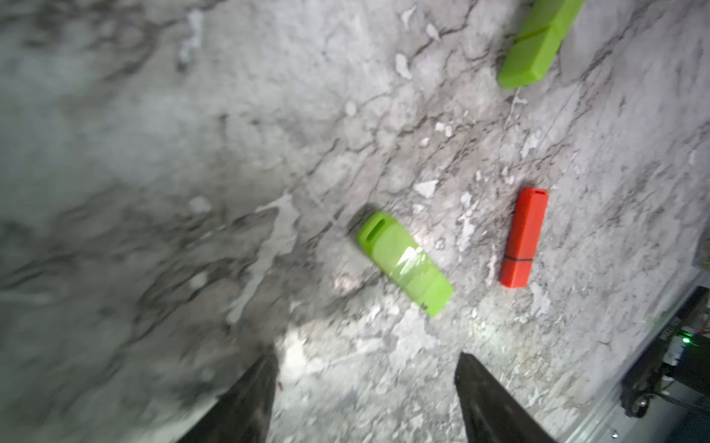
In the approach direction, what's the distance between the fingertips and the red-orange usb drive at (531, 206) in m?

0.063m.

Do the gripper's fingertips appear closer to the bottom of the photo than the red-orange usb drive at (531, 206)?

Yes.

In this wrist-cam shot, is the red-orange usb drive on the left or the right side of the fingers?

Right.

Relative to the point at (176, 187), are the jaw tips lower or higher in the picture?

Lower.

